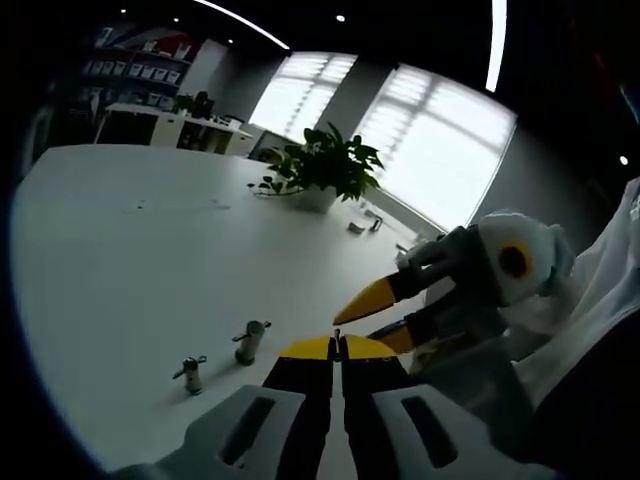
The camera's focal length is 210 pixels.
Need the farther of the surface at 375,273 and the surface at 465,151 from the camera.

the surface at 465,151

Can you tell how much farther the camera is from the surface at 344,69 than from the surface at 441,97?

0.56 m

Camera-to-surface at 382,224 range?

1.33 m

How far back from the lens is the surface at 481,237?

0.13 m

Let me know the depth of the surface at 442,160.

2.07 m

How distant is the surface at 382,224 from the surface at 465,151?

1.64 m

